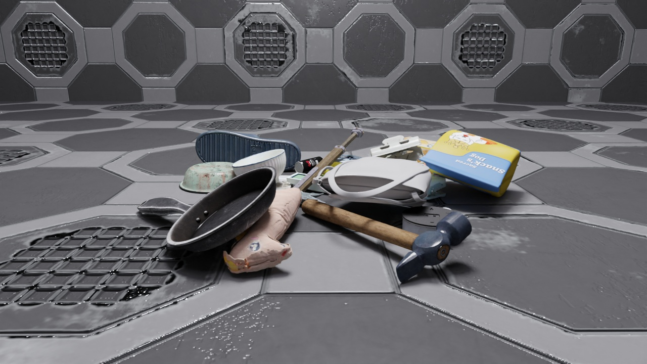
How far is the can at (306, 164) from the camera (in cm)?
116.5
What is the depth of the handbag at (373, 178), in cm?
81.1
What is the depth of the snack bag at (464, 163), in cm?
94.0
